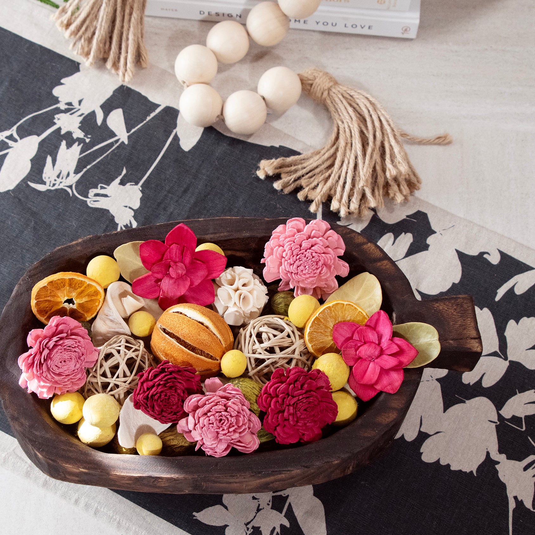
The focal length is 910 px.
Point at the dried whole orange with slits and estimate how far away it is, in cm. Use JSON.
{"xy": [192, 338], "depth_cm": 59.7}
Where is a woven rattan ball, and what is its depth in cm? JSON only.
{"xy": [272, 346], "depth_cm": 60.4}
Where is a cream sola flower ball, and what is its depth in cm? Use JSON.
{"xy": [239, 295], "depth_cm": 61.9}
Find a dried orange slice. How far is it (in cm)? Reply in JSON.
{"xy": [67, 297], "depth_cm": 60.5}
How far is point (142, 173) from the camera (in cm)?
80.4
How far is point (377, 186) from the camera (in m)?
0.781
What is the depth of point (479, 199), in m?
0.802
